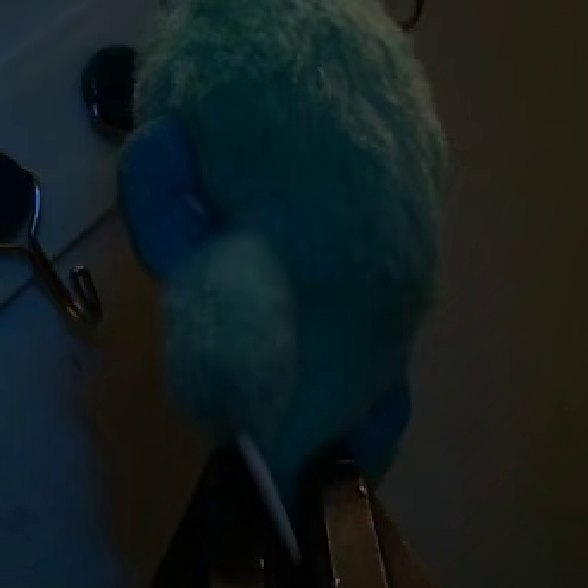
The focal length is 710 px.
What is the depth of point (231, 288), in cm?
9.3
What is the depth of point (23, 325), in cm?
17.5
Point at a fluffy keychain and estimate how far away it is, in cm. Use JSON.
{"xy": [283, 164], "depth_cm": 9.6}
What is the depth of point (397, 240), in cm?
9.7
